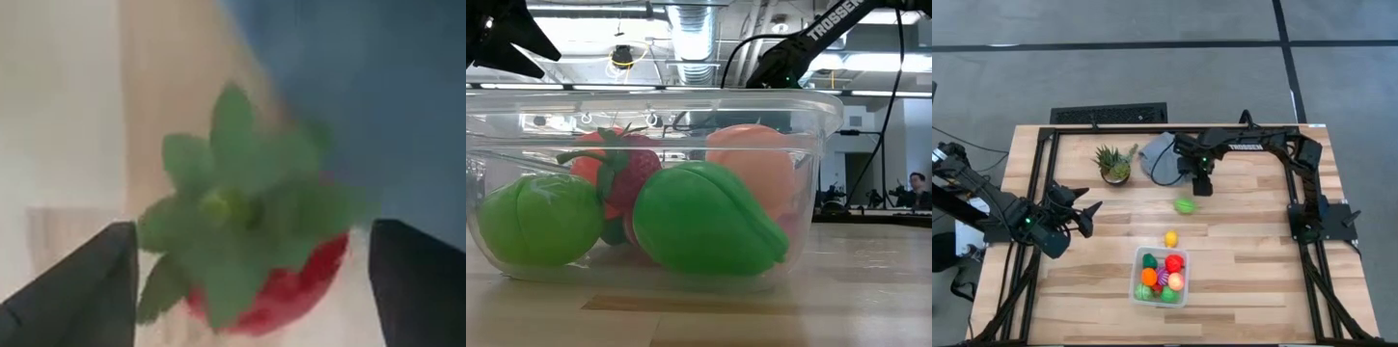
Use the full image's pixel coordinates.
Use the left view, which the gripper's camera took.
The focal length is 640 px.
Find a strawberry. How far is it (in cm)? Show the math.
Pixel: (248, 256)
Edge pixels: (216, 328), (277, 130)
Size in pixels = sqrt((277 - 216)^2 + (328 - 130)^2) = 207 px
True size ≈ 3.5 cm
Depth = focal length * true size / size in pixels = 640 * 3.5 / 207 = 10.8 cm
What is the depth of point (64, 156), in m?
0.124
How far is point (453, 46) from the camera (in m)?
0.101
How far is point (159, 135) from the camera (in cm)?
12.3
